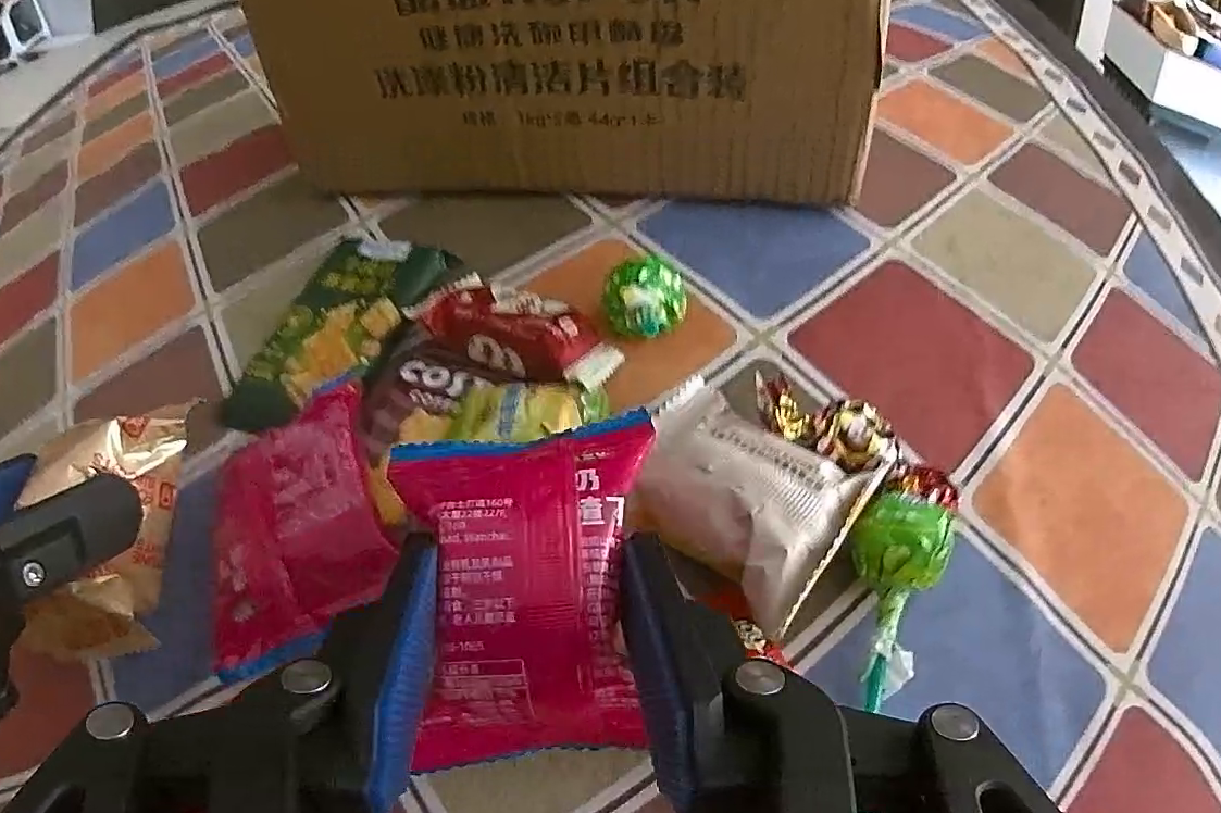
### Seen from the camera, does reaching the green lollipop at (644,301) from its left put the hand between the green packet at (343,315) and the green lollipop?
yes

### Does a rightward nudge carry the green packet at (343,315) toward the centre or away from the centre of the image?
toward the centre

